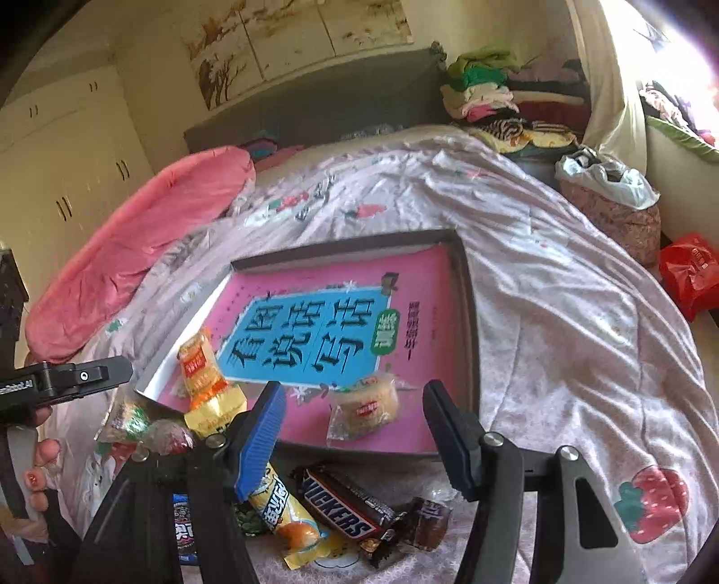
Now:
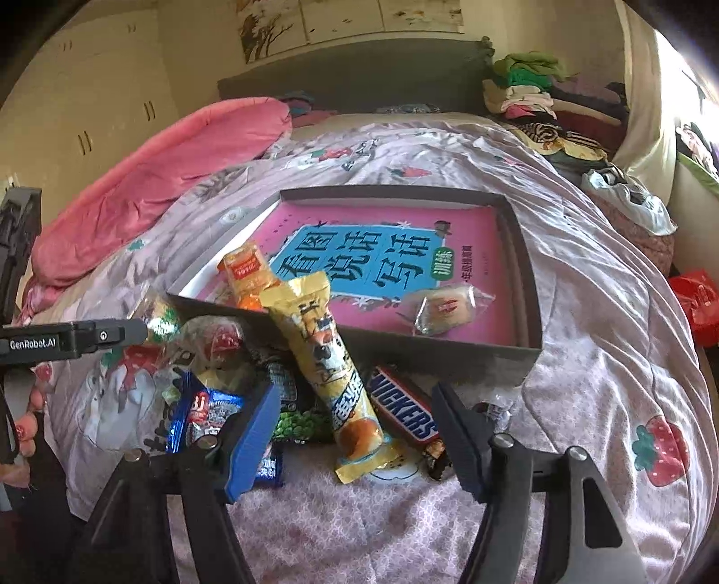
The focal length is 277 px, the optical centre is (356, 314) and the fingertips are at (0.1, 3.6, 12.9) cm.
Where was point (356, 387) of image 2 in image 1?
[280, 497]
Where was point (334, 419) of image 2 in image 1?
[266, 523]
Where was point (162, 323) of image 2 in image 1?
[133, 423]
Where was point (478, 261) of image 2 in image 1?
[425, 321]
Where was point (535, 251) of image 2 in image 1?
[496, 291]
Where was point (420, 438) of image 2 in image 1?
[353, 536]
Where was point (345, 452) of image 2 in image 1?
[286, 546]
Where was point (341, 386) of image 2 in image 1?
[264, 498]
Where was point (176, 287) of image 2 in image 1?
[141, 385]
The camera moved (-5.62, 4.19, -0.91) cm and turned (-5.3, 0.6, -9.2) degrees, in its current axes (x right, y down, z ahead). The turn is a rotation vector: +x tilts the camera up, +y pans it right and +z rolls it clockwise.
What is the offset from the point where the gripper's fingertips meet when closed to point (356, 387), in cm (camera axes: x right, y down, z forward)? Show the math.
Match in image 1: (280, 497)
Lens distortion: too large to triangulate
Depth by eye ≈ 13.8 cm
Right of the camera = (x − centre x) × depth ÷ focal length = (356 − 356) × 13.8 ÷ 277 = 0.0 cm
Down from the camera = (y − centre y) × depth ÷ focal length = (387 − 314) × 13.8 ÷ 277 = 3.6 cm
Offset = (right, down, depth) − fingertips = (0.0, 3.6, 13.8) − (0.1, 3.6, 12.9) = (-0.1, 0.0, 0.9) cm
Would closing now pinch that exact spot? maybe
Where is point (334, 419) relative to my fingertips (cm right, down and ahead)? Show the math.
Match in image 1: (266, 523)
Lens distortion: too large to triangulate
Depth by eye ≈ 13.2 cm
Right of the camera ≈ -1.1 cm
Down from the camera ≈ 5.3 cm
Offset = (right, down, depth) − fingertips = (-1.1, 5.3, 13.2) − (0.1, 3.6, 12.9) = (-1.2, 1.7, 0.3) cm
Would closing now pinch that exact spot? maybe
